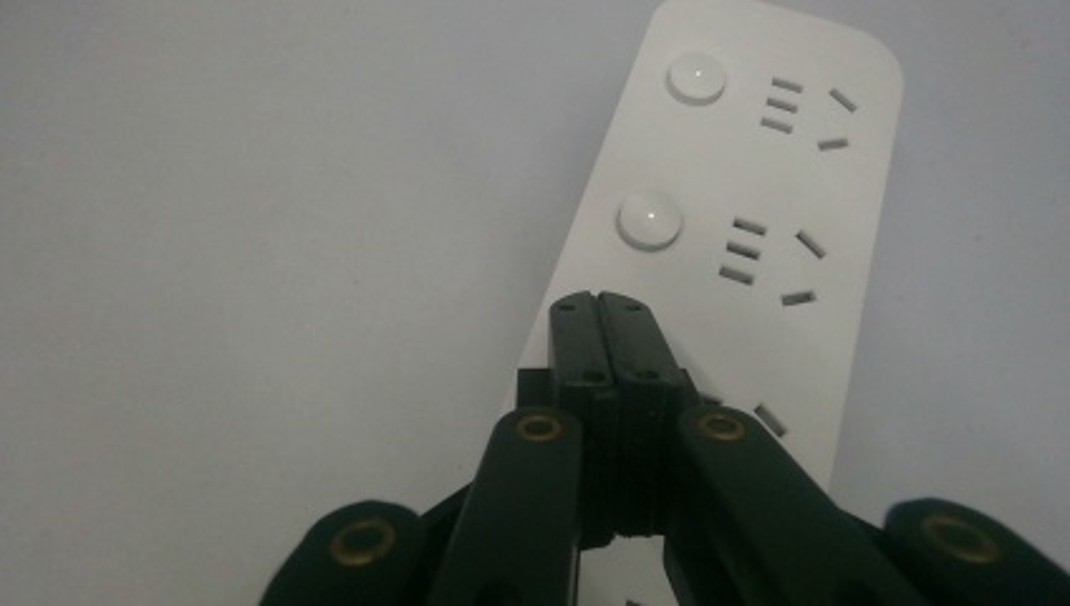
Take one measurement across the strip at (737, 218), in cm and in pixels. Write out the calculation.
True size ≈ 6.7 cm
Edges: (597, 163), (869, 270)
Apparent size = √((869 − 597)² + (270 − 163)²) = 292 px
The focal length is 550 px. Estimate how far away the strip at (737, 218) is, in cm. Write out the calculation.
Distance = focal length × true size / apparent size = 550 × 6.7 / 292 = 12.6 cm
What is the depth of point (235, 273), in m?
0.158
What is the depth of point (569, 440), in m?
0.067
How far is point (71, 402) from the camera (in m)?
0.146
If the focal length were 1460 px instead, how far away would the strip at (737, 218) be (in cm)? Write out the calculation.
Distance = focal length × true size / apparent size = 1460 × 6.7 / 292 = 33.5 cm
